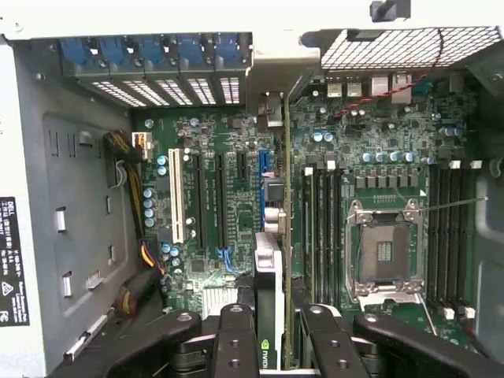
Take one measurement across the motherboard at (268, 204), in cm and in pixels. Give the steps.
Physical size ≈ 31.8 cm
Opposite edges: (144, 197), (472, 216)
Apparent size = √((472 − 144)² + (216 − 197)²) = 329 px
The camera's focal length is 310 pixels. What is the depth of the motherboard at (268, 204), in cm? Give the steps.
Distance from the camera = focal length × physical size / apparent size = 310 × 31.8 / 329 = 30.0 cm
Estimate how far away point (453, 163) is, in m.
0.279
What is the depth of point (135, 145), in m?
0.260
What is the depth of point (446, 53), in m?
0.219
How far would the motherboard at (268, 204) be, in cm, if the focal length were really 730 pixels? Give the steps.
Distance from the camera = focal length × physical size / apparent size = 730 × 31.8 / 329 = 70.6 cm
